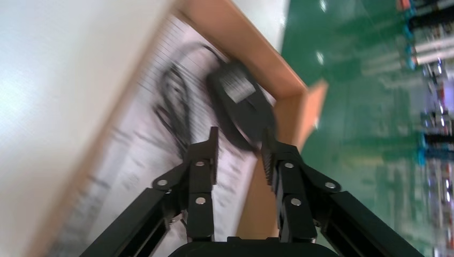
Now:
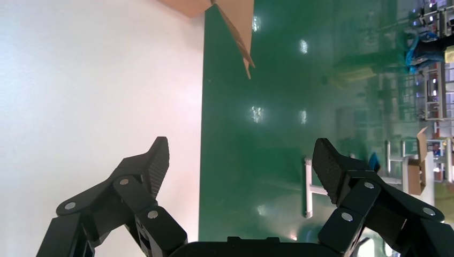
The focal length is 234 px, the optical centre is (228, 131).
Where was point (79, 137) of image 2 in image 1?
out of view
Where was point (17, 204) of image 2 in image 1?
out of view
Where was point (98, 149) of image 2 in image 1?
out of view
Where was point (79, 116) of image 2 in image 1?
out of view
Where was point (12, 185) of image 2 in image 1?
out of view
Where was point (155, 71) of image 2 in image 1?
out of view
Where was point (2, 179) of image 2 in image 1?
out of view
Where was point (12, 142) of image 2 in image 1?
out of view
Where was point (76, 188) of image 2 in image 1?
out of view
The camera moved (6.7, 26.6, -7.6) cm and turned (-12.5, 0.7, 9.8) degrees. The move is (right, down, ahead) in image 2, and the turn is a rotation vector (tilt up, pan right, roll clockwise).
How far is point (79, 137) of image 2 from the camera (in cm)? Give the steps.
Match in image 1: out of view, so can't triangulate
Depth by eye ≈ 23.9 cm
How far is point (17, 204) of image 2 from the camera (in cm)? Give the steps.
Match in image 1: out of view, so can't triangulate
Depth by eye ≈ 21.0 cm
